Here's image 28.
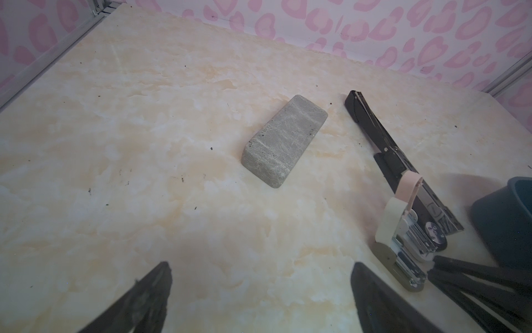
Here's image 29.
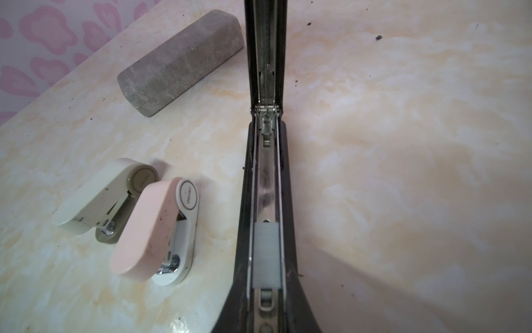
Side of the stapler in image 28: right.
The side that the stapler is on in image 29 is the left.
